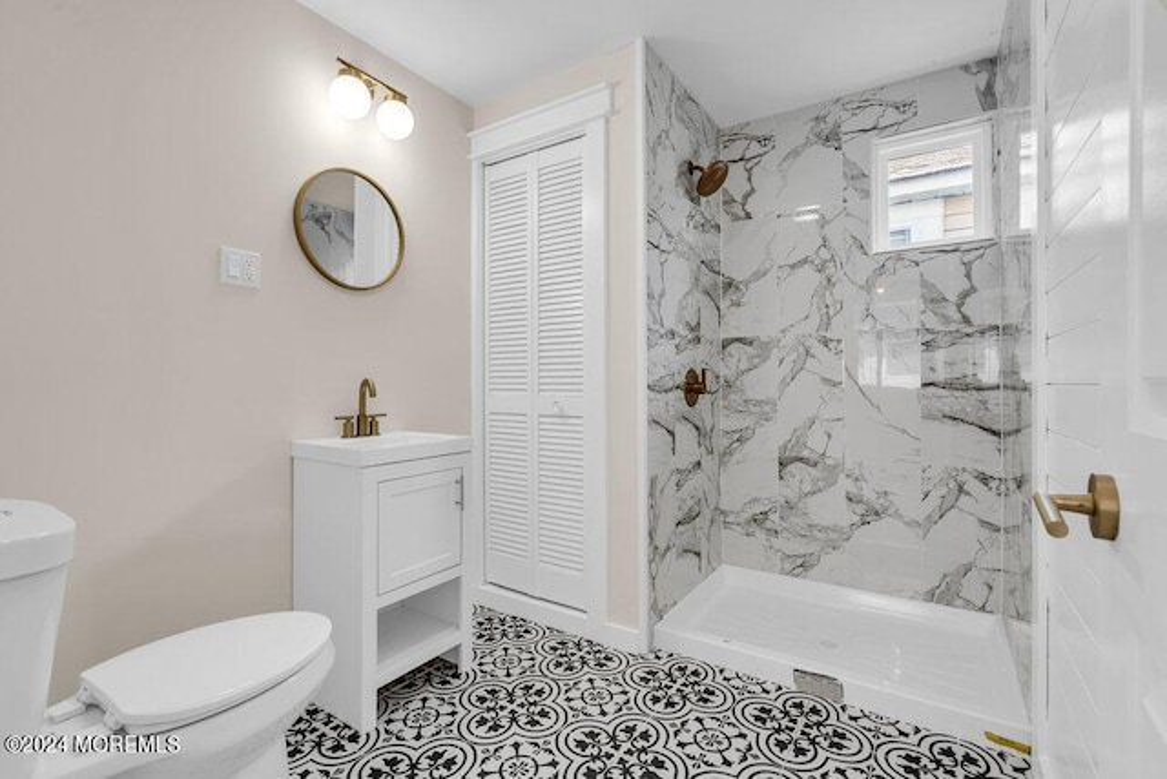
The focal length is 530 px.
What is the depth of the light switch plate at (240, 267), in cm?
173.7
